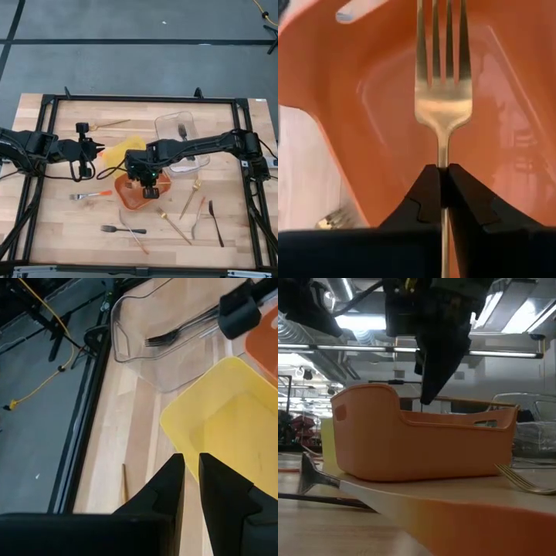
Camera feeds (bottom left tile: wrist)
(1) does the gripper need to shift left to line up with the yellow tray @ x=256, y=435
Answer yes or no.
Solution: no
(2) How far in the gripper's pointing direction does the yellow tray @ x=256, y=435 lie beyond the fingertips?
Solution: about 19.6 cm
